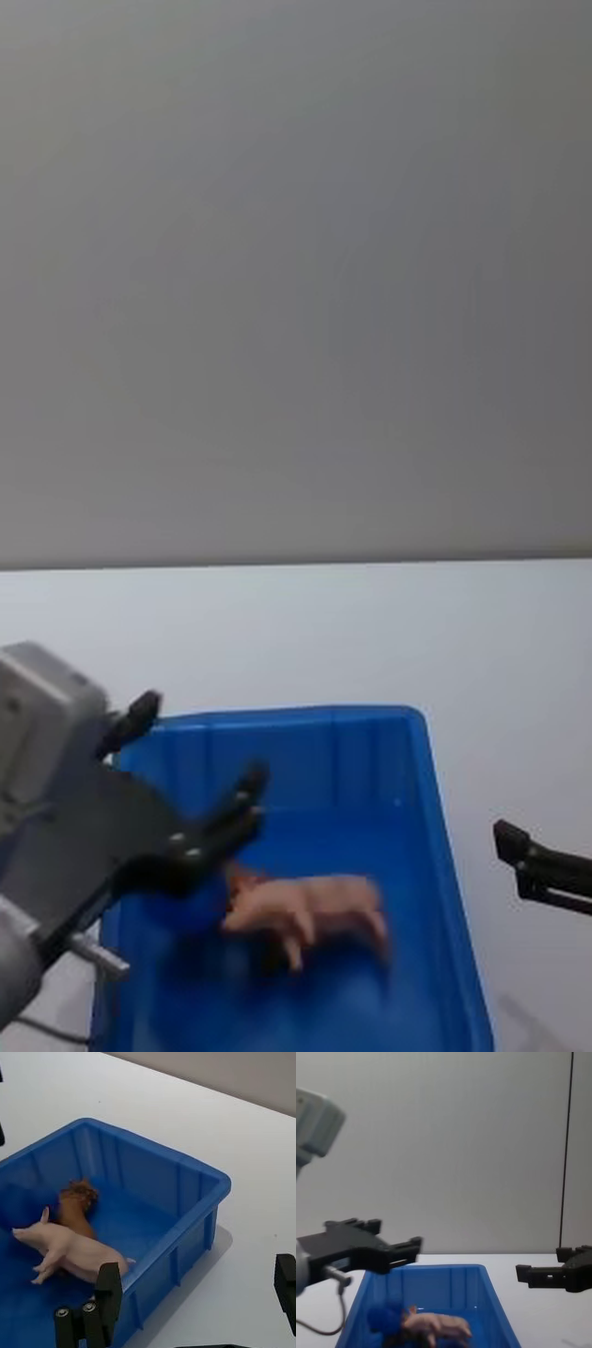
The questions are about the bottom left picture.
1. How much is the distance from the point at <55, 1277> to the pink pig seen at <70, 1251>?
4.3 cm
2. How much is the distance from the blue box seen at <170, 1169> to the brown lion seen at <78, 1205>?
9.0 cm
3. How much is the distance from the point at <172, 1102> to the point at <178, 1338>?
35.7 cm
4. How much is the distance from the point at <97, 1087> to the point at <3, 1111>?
14.2 cm
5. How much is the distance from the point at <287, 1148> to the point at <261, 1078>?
12.6 cm
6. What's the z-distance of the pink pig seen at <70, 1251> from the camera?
29.5 cm
